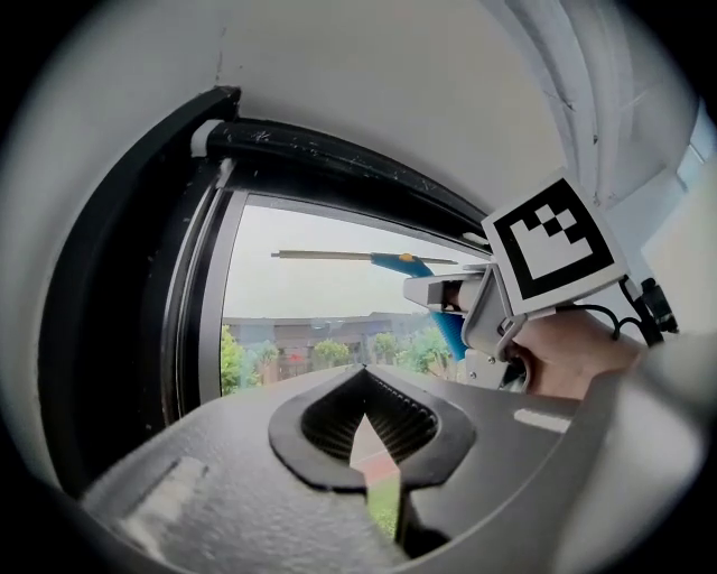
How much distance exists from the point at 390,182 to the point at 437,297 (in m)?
0.131

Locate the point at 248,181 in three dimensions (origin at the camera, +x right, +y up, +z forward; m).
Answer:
(-0.100, 0.091, 0.120)

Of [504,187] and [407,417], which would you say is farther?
[504,187]

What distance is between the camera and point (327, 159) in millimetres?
136

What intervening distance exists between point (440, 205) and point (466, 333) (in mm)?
183

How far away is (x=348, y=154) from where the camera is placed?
14.4 centimetres

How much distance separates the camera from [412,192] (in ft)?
0.602

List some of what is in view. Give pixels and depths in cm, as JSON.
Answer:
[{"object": "squeegee", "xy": [387, 260], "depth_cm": 22.0}]

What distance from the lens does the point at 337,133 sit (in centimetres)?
21.5

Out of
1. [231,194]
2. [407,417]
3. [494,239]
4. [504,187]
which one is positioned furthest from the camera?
[504,187]

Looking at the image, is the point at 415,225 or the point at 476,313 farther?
the point at 415,225

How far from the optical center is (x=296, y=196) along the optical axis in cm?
14.1

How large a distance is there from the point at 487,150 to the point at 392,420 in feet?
1.483

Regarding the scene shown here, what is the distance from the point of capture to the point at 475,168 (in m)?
0.285

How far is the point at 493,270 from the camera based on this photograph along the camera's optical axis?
0.089 metres

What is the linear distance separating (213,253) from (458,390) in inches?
7.37

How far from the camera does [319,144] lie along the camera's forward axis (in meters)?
0.131

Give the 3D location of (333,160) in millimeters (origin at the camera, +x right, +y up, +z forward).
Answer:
(-26, 116, 138)
